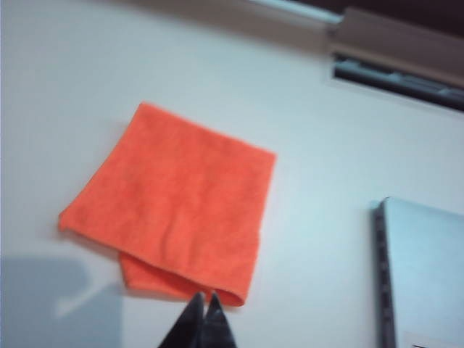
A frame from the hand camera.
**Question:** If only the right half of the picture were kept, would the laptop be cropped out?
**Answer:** no

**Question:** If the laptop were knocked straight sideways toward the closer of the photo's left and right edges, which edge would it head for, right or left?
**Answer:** right

